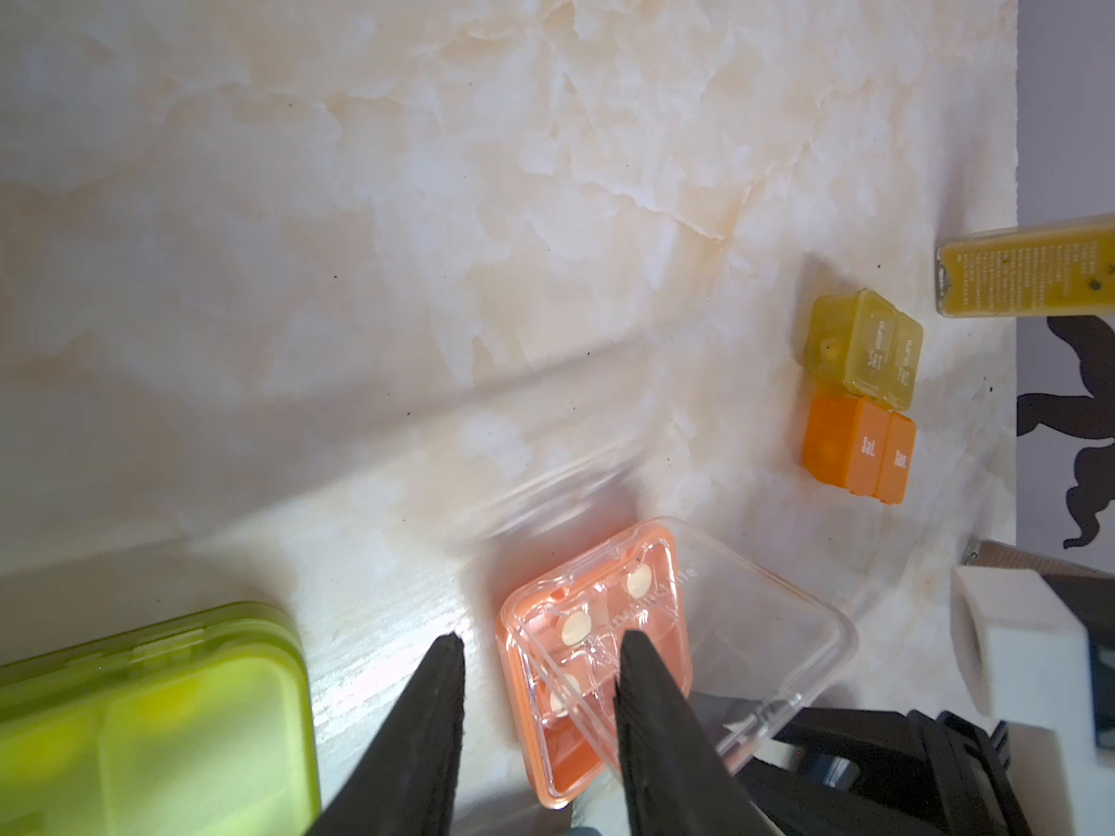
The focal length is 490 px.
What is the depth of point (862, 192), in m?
0.25
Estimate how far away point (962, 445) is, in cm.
34.3
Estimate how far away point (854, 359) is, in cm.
21.7
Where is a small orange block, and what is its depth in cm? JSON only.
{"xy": [845, 438], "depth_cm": 22.6}
